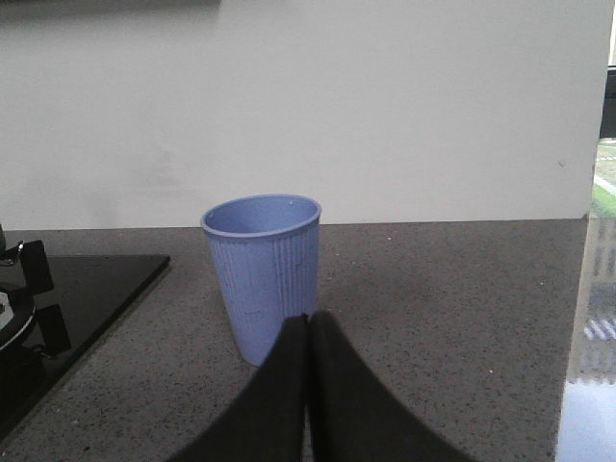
1. depth from camera for pixel (65, 195)
A. 119.7 centimeters B. 64.0 centimeters
B
2. Which has the larger distance to the camera, pixel (441, 79) or pixel (126, 232)?
A. pixel (441, 79) B. pixel (126, 232)
B
3. What's the camera's distance to pixel (139, 430)?
A. 43.3 centimeters B. 64.5 centimeters C. 19.5 centimeters D. 29.1 centimeters
D
4. What distance is pixel (149, 144) from the camera at?
A. 59.6 centimeters B. 28.1 centimeters
A
5. Is pixel (472, 299) more distant from the camera than 20 centimeters?
A. Yes B. No
A
6. What's the depth of pixel (380, 165) in this frame?
A. 38.8 centimeters B. 56.5 centimeters
B
7. distance pixel (441, 79) and pixel (126, 232)
A. 22.0 centimeters B. 87.3 centimeters C. 43.8 centimeters
C
